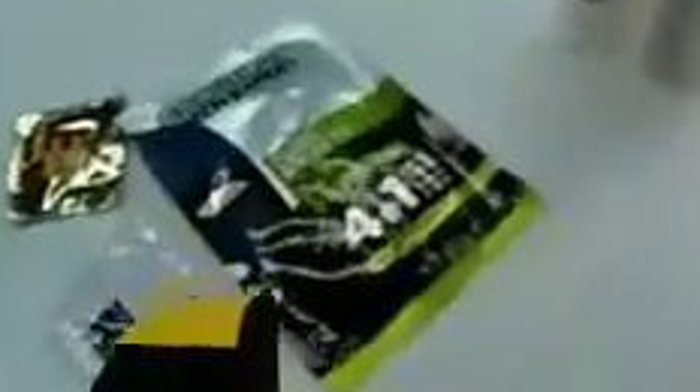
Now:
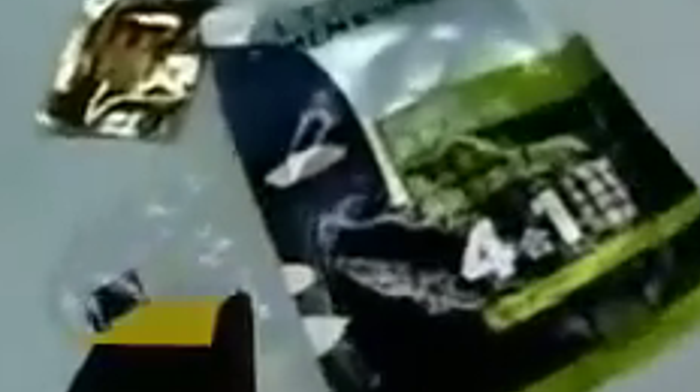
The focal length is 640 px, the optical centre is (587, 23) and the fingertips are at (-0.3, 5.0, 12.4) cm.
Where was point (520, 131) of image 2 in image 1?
[363, 145]
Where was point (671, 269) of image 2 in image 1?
[486, 210]
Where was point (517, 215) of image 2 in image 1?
[373, 197]
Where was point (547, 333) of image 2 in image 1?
[413, 267]
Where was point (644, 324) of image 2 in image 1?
[474, 247]
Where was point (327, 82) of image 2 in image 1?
[223, 141]
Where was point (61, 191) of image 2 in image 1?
[38, 262]
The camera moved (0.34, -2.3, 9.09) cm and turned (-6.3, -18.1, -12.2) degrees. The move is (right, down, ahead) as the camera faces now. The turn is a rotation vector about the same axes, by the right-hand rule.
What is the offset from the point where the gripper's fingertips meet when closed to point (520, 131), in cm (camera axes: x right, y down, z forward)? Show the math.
Same point in image 1: (363, 145)
Lens distortion: significant, but it mostly cancels in the depth
Without the rotation = (363, 145) rotated by (6.3, 18.1, 12.2) degrees = (562, 42)
Parallax in y = 42 - 131 = -89 px
Pixels from centre = 42 - 23 = 19 px
Depth = (focal length × move down - pixels from centre × move ahead) / parallax = (640 × (-2.3) - 19 × 9.09) / (-89) = (-1472 - 172.71) / (-89) = -1644.71 / (-89) = 18.5 cm
Right of the camera = (x - centre x) × depth / focal length = (520 - 587) × 18.5 / 640 = -1.9 cm
Down from the camera = (y - centre y) × depth / focal length = (131 - 23) × 18.5 / 640 = 3.1 cm
Offset = (right, down, depth) - fingertips = (-1.9, 3.1, 18.5) - (-0.3, 5.0, 12.4) = (-1.6, -1.9, 6.1) cm
Would the fingertips close on that exact spot? no
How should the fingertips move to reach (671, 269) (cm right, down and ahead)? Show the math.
Same point in image 1: (486, 210)
Lens distortion: significant, but it mostly cancels in the depth
Without the rotation = (486, 210) rotated by (6.3, 18.1, 12.2) degrees = (660, 131)
Parallax in y = 131 - 269 = -138 px
Pixels from centre = 131 - 23 = 108 px
Depth = (focal length × move down - pixels from centre × move ahead) / parallax = (640 × (-2.3) - 108 × 9.09) / (-138) = (-1472 - 981.72) / (-138) = -2453.72 / (-138) = 17.8 cm
Right of the camera ≈ 2.5 cm
Down from the camera ≈ 7.3 cm
Offset = (right, down, depth) - fingertips = (2.5, 7.3, 17.8) - (-0.3, 5.0, 12.4) = (2.8, 2.3, 5.4) cm
Would the fingertips close on that exact spot? no
